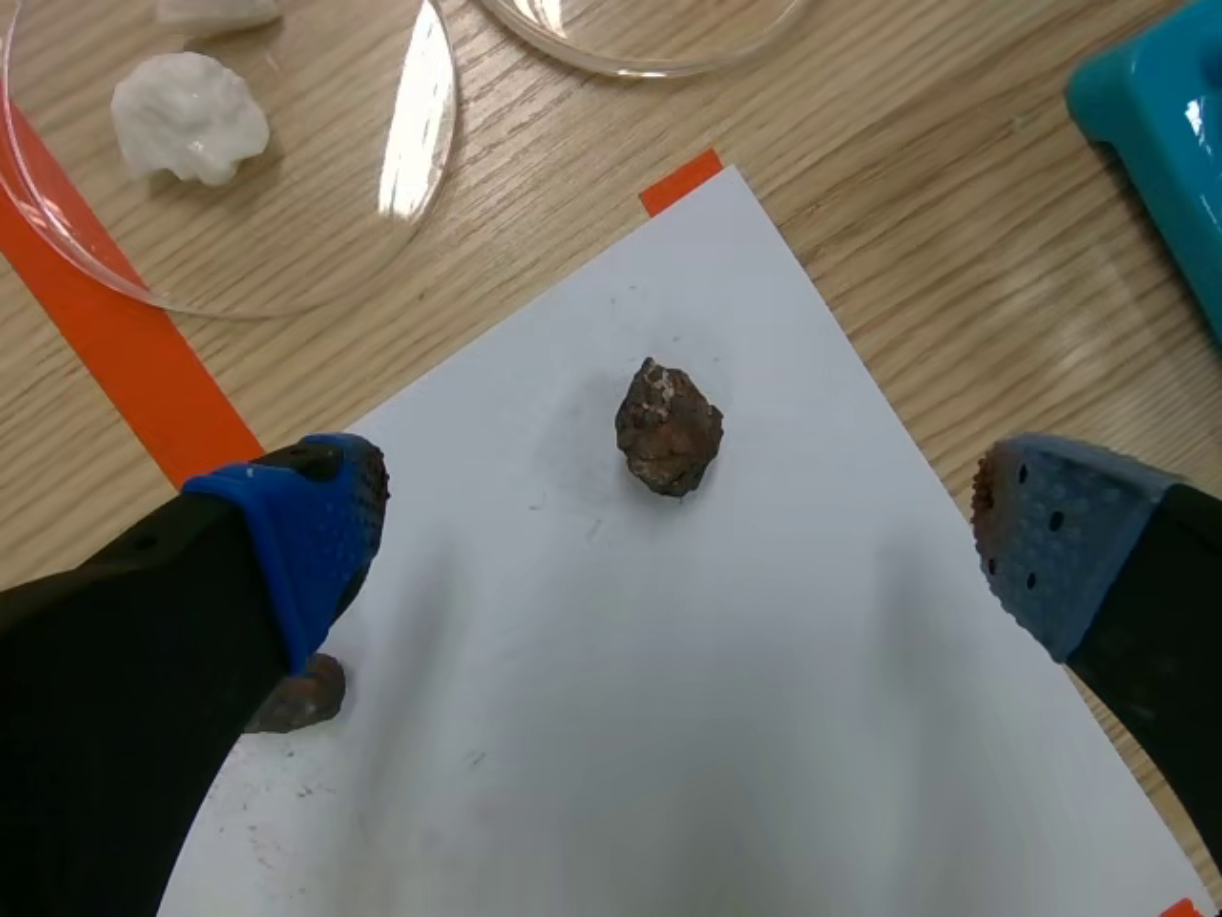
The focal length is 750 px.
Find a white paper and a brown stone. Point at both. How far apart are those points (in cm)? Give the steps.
White paper: pixel (631, 725), depth ≈ 16.6 cm
Brown stone: pixel (667, 426), depth ≈ 14.3 cm
Offset across the image ≈ 6.5 cm
Depth offset = 16.6 - 14.3 = 2.3 cm
Total distance = sqrt(offset across the image^2 + depth offset^2) = sqrt(6.5^2 + 2.3^2) = 6.9 cm
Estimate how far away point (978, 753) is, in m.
0.172
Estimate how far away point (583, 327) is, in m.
0.162
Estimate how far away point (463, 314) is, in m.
0.160
